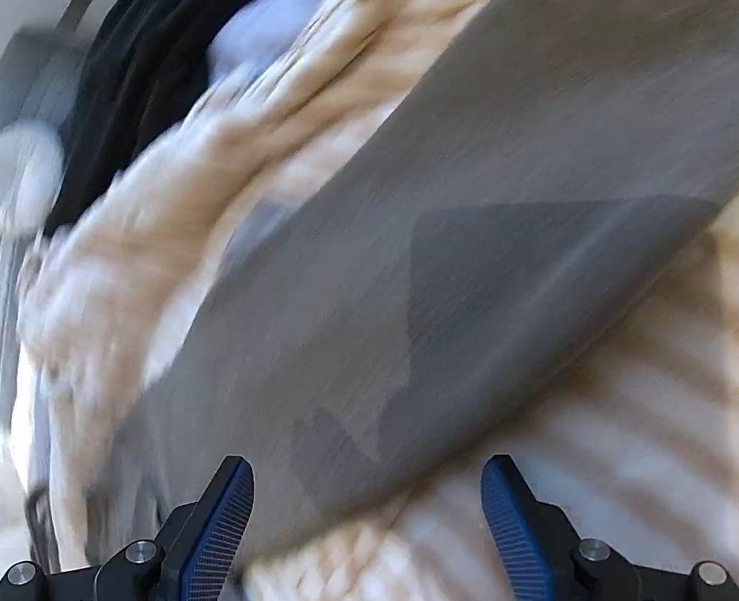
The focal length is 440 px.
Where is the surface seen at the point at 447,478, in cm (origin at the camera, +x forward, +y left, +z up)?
(13.4, -2.6, -5.8)

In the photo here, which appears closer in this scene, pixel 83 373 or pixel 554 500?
pixel 554 500

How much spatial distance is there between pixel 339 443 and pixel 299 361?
0.130 ft

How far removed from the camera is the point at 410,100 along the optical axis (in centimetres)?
16.2

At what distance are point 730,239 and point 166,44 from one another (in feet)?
1.559

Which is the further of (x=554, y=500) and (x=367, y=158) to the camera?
(x=367, y=158)

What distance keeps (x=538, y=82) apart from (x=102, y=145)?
17.64 inches

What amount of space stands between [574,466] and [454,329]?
0.184 feet

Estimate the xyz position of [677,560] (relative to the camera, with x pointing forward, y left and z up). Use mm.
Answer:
(76, -79, -63)

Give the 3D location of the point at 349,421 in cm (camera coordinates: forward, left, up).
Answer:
(15.9, 0.7, -4.5)

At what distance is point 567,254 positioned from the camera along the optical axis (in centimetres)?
11.4

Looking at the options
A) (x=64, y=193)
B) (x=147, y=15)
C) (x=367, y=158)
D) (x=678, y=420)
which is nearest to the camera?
(x=678, y=420)

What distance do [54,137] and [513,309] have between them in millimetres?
1509

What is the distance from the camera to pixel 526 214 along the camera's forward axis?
12.6 centimetres

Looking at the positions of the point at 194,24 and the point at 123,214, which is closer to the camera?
the point at 123,214

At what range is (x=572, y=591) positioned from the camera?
59 millimetres

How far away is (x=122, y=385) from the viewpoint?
0.323 metres

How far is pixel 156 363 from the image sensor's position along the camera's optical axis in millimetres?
302

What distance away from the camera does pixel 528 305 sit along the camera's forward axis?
0.394 feet

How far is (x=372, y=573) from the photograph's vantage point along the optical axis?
138 millimetres

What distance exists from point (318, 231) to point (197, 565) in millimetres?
139

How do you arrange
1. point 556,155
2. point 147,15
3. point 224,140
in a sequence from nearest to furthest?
point 556,155, point 224,140, point 147,15

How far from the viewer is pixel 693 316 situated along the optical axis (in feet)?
0.307
